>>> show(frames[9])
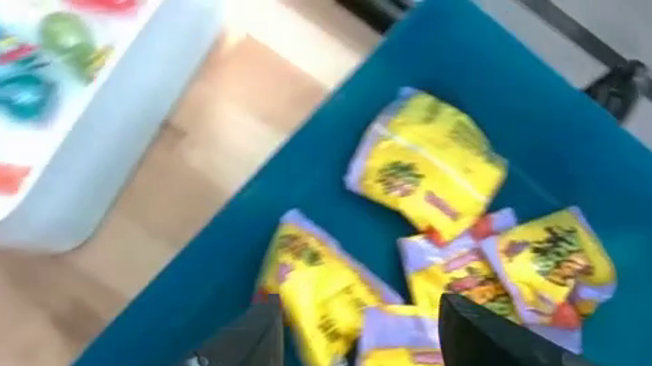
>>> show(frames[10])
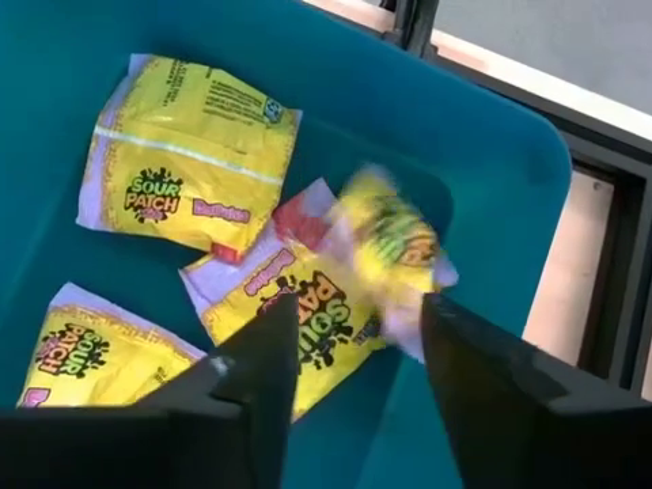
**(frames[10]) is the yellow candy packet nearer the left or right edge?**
Left

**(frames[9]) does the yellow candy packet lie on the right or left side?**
Right

